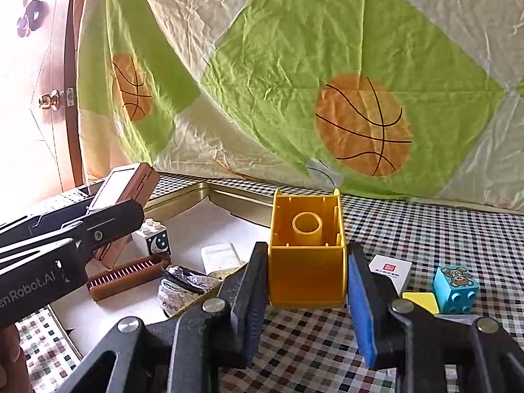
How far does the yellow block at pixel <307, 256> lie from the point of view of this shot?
Approximately 110mm

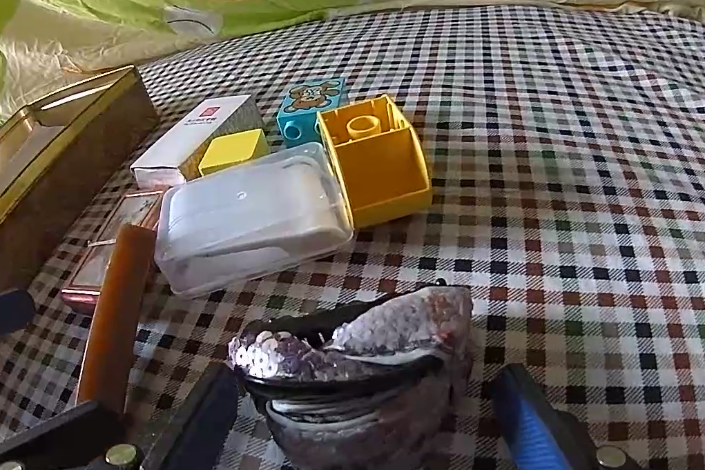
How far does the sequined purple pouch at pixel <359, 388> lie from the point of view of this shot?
Approximately 95mm

